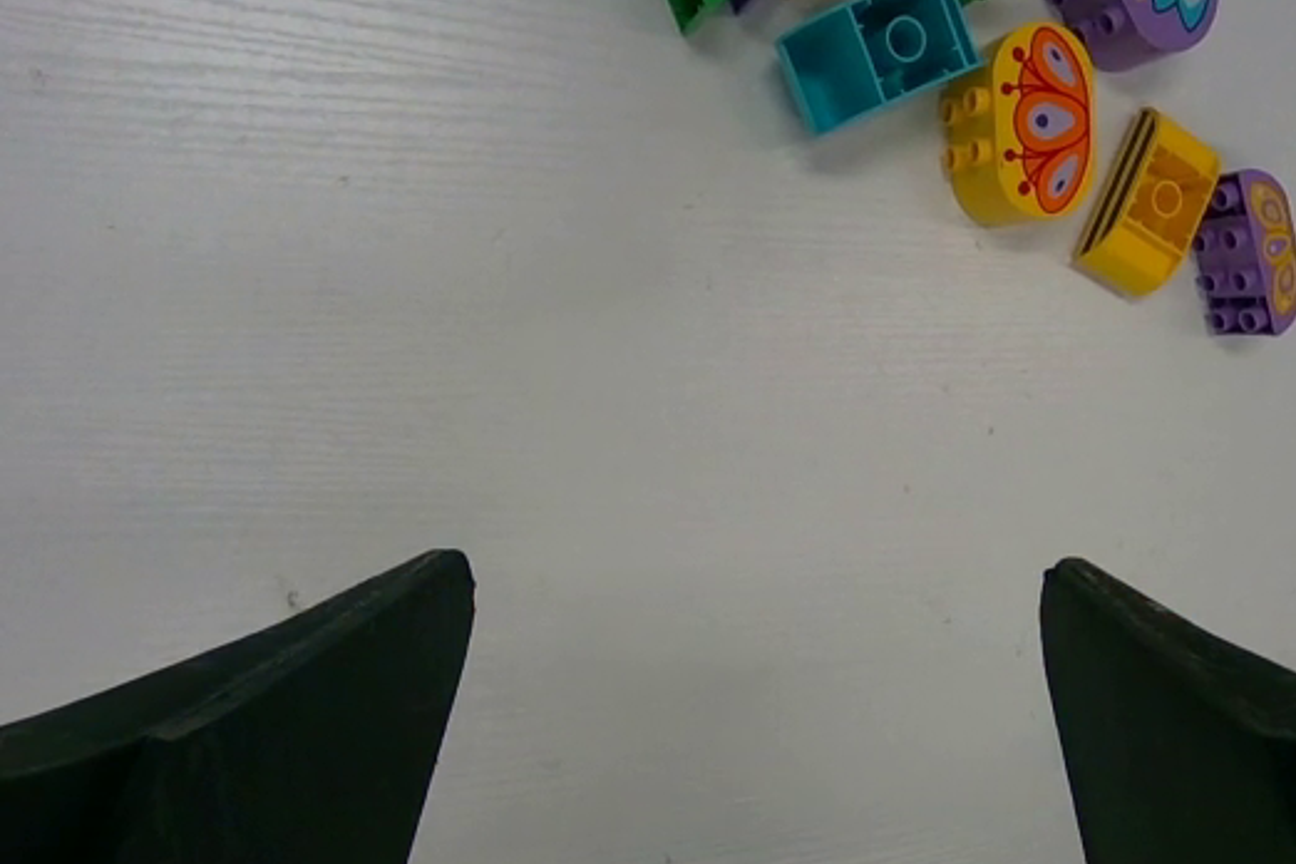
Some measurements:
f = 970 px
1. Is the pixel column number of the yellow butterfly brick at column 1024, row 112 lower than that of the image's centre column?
no
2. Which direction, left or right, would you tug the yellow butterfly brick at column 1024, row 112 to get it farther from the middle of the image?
right
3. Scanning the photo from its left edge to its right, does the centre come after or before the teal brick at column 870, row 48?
before
